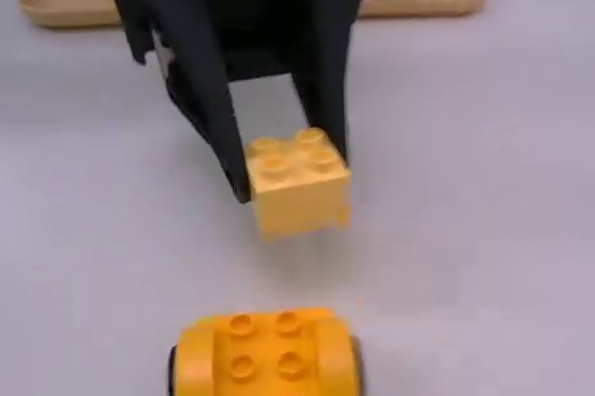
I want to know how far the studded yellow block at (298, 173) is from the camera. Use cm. Roughly 16.2 centimetres.
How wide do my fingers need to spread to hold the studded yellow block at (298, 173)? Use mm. Looks like 32 millimetres.
